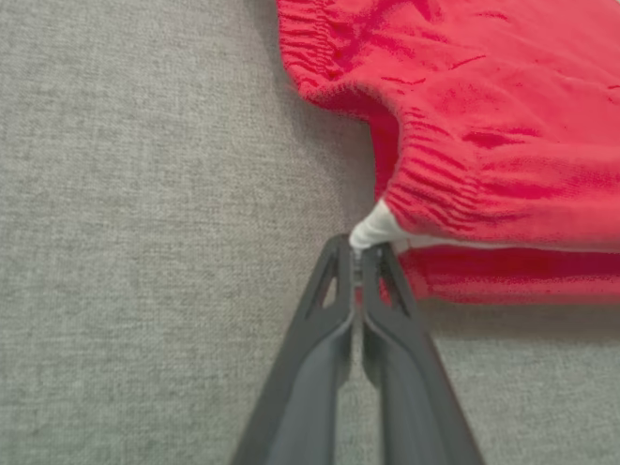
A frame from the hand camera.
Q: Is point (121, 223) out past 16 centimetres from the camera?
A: No.
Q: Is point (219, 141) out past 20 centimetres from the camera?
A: No.
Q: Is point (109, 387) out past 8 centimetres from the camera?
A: Yes.
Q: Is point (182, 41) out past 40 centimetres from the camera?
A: No.
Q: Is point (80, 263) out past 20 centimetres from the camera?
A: No.
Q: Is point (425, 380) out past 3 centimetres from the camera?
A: Yes.
